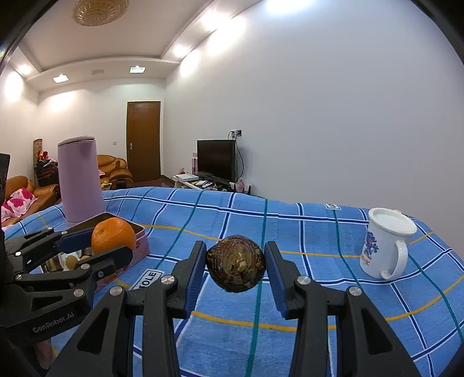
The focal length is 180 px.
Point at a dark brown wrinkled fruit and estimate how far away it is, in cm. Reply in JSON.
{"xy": [235, 262], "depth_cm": 10.5}
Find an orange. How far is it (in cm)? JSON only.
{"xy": [112, 233], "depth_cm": 12.6}
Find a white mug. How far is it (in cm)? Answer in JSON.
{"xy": [380, 244], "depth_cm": 19.5}
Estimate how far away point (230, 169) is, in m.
1.844
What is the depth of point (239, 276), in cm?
10.2
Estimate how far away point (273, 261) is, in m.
0.096
